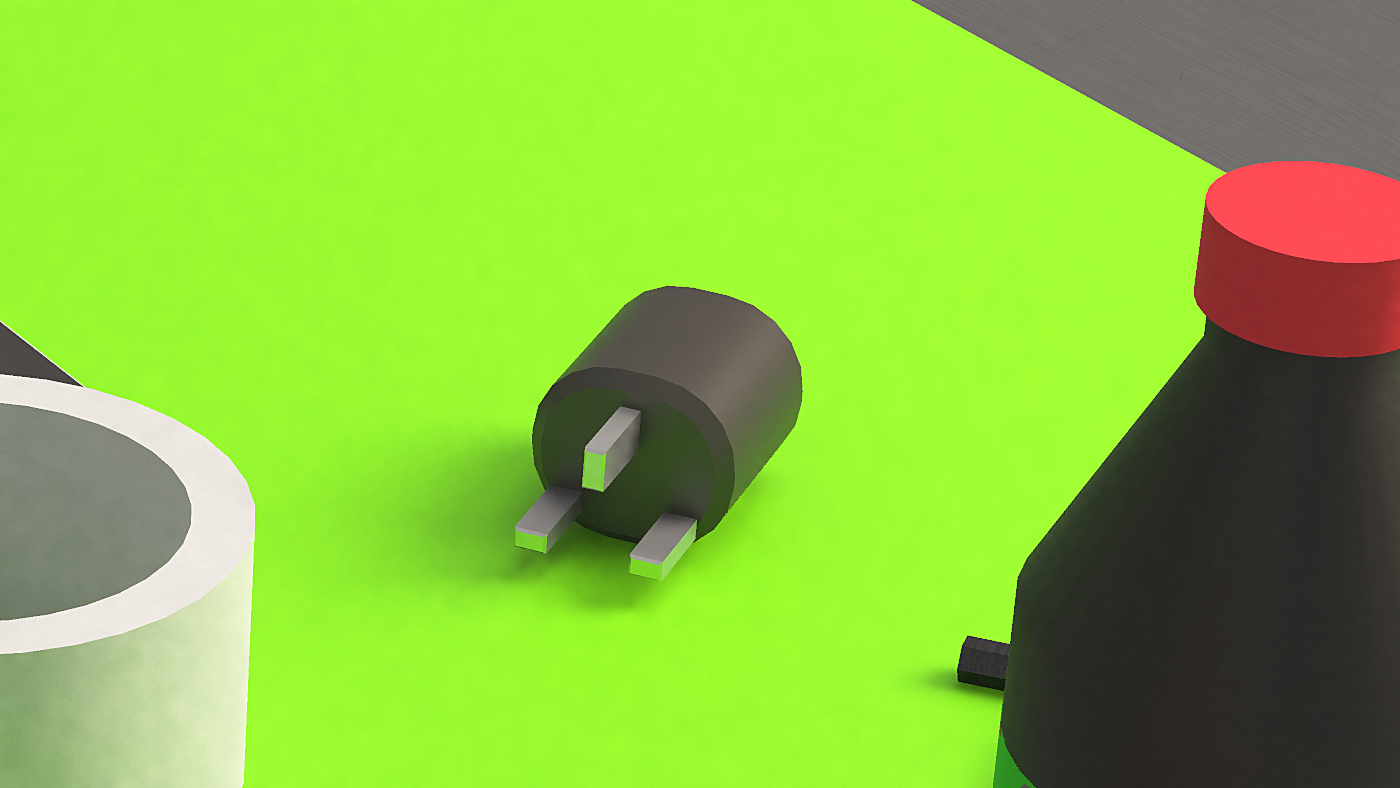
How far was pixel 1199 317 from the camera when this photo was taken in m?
1.108

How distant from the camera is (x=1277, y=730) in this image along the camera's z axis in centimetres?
69.1

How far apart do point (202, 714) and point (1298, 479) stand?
25.5 centimetres

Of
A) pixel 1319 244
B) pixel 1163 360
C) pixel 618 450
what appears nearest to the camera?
pixel 1319 244

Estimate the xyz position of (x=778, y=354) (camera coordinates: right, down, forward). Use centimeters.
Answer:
(1.4, -0.7, 101.6)

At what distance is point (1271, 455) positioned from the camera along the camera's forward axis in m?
0.691

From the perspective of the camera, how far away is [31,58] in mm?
1179

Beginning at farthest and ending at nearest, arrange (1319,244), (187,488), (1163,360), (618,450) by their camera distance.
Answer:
(1163,360) → (618,450) → (187,488) → (1319,244)

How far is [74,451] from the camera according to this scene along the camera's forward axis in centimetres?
93.3

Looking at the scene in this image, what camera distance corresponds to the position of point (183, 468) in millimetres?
916

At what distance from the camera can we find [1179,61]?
131.37 inches

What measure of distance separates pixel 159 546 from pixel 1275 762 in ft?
0.937

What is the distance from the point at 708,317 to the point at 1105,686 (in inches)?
12.70

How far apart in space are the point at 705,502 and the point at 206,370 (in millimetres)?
115

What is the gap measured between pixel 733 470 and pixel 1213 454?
0.303m

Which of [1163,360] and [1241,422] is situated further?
[1163,360]

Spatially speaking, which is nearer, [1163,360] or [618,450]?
[618,450]

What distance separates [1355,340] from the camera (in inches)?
26.99

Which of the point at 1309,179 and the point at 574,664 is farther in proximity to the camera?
the point at 574,664

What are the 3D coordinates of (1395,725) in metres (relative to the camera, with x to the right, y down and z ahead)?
(0.087, 0.042, 0.693)

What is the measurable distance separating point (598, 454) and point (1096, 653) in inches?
11.18

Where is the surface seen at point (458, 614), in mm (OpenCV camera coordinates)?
(-43, 39, 977)

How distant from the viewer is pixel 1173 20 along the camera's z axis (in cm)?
339.3
